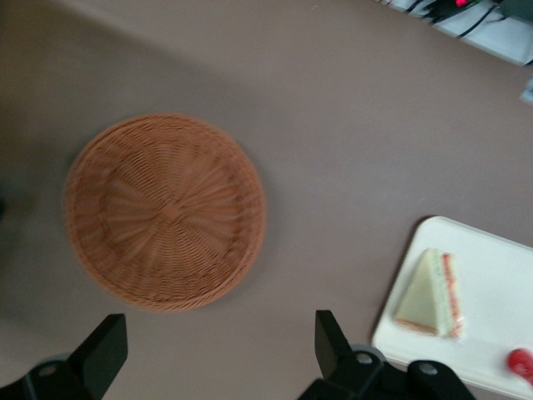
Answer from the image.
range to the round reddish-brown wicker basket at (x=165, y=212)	515 mm
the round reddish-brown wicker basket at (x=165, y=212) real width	290 mm
